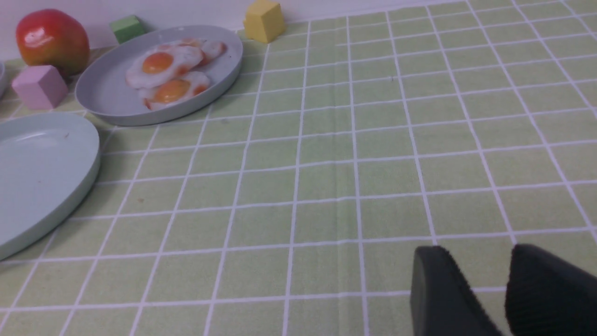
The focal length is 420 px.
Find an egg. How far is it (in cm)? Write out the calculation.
Location: (163, 67)
Edges: (125, 80), (198, 48)
Span in pixels = √((198 − 125)² + (80 − 48)²) = 80 px
Physical span ≈ 8.8 cm
Distance = focal length × physical span / span in pixels = 420 × 8.8 / 80 = 46.2 cm
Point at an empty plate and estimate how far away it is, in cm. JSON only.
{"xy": [41, 164], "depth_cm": 39.9}
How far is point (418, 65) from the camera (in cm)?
42.8
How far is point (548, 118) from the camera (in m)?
0.343
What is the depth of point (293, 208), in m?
0.314
